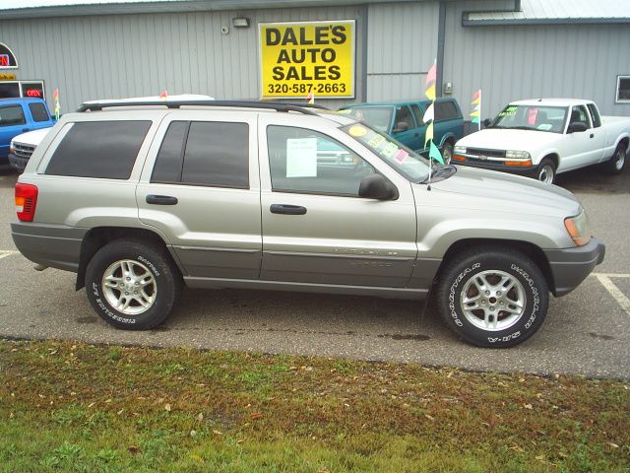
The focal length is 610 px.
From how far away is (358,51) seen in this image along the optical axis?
52.9 feet

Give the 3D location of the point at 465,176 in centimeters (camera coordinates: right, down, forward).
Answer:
(126, -50, 514)

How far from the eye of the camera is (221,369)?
429 cm

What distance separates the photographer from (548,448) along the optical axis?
3.24m

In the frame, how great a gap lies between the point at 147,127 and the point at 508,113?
932cm

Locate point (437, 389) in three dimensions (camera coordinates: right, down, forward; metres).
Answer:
(0.79, 0.98, 3.94)

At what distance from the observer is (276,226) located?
468 cm

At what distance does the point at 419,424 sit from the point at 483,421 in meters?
0.37

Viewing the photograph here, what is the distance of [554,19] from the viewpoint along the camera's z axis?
1460cm

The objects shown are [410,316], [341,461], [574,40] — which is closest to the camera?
[341,461]

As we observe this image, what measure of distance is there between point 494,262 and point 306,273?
4.63ft

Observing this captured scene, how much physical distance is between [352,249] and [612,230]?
5.68 meters

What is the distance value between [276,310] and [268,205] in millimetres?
1255

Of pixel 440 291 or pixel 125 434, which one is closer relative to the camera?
pixel 125 434

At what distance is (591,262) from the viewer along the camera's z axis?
4543 mm

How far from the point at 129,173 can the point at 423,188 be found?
232cm

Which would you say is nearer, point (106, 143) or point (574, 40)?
point (106, 143)

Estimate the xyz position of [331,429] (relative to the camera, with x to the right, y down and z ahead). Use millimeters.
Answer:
(91, 1080, 3445)

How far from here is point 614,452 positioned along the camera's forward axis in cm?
320

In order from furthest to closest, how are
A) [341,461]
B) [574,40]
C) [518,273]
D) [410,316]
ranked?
[574,40], [410,316], [518,273], [341,461]

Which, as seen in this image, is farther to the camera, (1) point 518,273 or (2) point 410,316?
(2) point 410,316

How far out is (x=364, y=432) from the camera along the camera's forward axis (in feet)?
11.2

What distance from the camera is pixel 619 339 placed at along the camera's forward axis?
4.80 metres
